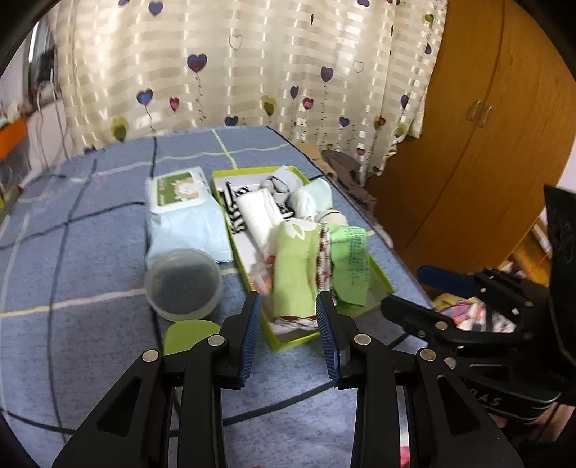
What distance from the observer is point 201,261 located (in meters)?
0.188

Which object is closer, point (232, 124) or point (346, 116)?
point (232, 124)

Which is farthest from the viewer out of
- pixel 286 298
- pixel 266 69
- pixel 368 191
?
pixel 368 191

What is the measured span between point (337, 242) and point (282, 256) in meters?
0.069

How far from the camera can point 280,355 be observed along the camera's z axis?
0.195 metres

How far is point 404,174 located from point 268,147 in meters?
0.721

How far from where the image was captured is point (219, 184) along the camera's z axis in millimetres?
344

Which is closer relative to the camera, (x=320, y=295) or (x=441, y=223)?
(x=320, y=295)

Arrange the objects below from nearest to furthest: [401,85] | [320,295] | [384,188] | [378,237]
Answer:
[320,295], [378,237], [401,85], [384,188]

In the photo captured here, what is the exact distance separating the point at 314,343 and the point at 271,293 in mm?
71

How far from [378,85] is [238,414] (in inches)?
39.15

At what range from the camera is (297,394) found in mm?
169

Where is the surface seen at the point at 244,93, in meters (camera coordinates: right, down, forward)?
(-0.130, -0.457, 0.565)

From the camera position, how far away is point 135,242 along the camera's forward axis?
0.813ft

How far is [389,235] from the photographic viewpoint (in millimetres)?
1081

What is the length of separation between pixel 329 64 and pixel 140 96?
646 mm

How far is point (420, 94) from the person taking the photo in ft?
2.126

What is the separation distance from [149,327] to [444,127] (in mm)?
1080

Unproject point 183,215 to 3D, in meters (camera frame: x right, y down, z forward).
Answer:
(-0.105, -0.027, 0.209)

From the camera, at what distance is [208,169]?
0.396 meters

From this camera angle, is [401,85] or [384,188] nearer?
[401,85]

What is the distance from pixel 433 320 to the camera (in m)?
0.103

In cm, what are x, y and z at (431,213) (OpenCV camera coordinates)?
(64.7, -12.6, 83.2)
